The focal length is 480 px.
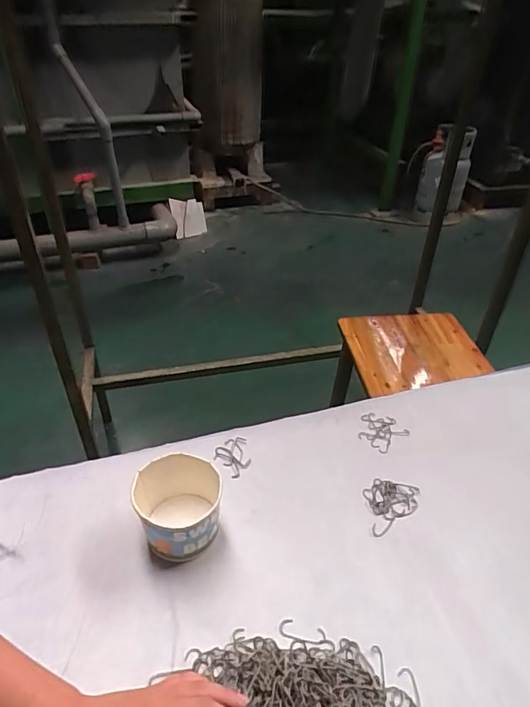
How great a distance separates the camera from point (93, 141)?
7.779 ft

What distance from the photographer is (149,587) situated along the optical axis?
1.607 feet

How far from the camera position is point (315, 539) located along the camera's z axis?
535mm

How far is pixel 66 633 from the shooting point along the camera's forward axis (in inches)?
17.94

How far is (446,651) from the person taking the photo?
44.6 cm

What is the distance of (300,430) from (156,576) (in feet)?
0.88

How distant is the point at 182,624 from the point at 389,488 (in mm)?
279

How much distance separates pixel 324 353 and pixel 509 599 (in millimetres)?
1088

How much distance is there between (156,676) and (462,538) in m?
0.35

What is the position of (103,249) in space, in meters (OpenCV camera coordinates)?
(-0.921, -0.595, 2.749)

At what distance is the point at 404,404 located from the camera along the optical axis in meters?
0.70

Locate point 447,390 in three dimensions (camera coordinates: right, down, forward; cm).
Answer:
(27.6, 5.5, 72.6)

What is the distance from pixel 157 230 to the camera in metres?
2.69

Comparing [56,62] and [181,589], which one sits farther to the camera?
[56,62]

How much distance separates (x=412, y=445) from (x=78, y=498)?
430 mm

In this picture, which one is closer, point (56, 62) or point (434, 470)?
point (434, 470)

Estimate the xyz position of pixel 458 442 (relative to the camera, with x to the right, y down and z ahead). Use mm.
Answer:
(261, 119, 646)

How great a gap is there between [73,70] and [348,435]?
216.1cm

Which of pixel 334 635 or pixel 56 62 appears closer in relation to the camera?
pixel 334 635

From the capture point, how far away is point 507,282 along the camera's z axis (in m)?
1.52

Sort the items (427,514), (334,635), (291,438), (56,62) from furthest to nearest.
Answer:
(56,62) > (291,438) > (427,514) > (334,635)

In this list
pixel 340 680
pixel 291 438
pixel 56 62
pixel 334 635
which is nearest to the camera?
pixel 340 680

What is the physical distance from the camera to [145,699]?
14.99 inches
